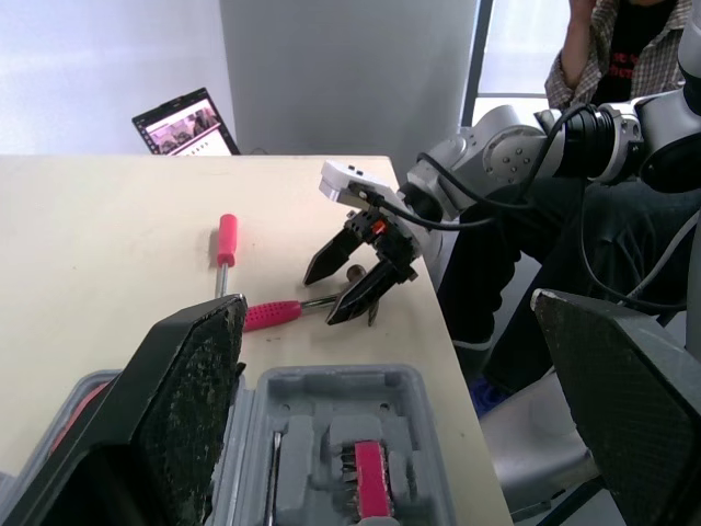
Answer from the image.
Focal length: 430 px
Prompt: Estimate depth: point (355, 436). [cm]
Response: 27.3 centimeters

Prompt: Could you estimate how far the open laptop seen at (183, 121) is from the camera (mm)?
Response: 979 millimeters

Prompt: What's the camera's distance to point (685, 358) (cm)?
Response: 6.6 centimeters

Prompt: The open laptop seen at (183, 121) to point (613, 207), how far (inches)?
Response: 35.5 inches

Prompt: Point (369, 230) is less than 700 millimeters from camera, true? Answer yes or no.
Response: yes

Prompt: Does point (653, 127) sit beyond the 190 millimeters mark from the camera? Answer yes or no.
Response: yes

